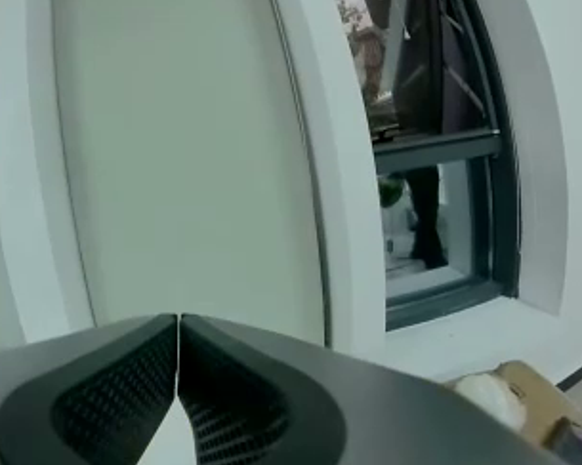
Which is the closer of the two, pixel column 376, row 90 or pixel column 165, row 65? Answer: It looks like pixel column 165, row 65 is nearer.
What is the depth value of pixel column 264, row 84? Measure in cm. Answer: That's 80.3 cm.
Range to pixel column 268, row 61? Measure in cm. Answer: About 79.2 cm from the camera.
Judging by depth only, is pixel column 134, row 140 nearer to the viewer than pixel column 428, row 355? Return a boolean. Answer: True
